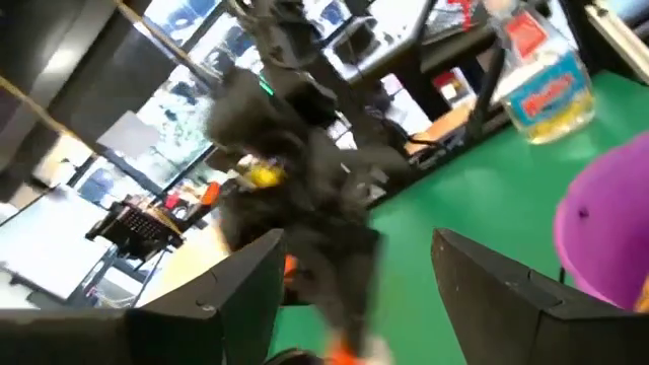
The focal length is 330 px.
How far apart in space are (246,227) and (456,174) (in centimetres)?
44.9

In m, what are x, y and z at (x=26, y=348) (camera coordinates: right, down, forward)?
(-0.034, 0.019, 0.037)

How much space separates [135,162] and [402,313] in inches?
151.59

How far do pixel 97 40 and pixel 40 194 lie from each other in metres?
1.95

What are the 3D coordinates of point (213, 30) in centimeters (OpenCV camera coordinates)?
(-105.4, -143.0, 301.2)

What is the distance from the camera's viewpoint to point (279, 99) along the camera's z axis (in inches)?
9.80

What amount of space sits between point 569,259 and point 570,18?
43.4 cm

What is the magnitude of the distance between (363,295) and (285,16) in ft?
1.18

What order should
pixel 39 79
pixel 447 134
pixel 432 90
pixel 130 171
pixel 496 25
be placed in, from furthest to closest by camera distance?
pixel 130 171
pixel 39 79
pixel 432 90
pixel 447 134
pixel 496 25

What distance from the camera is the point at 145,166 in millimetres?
3615

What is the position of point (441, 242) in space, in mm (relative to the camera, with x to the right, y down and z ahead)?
(35, 18, 102)

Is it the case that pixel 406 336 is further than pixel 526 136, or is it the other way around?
pixel 526 136

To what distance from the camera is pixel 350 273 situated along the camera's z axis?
0.676 ft

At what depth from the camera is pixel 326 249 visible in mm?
209

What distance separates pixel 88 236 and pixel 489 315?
2.84m

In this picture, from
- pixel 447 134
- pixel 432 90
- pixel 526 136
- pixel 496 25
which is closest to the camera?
pixel 496 25

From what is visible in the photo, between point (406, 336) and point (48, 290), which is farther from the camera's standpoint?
point (48, 290)

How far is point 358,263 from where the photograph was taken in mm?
211

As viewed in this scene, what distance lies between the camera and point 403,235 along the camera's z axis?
0.56m

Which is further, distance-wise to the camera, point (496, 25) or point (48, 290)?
point (48, 290)

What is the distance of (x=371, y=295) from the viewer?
0.20 metres

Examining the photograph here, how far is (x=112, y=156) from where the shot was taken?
350.5cm

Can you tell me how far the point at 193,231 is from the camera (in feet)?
7.57
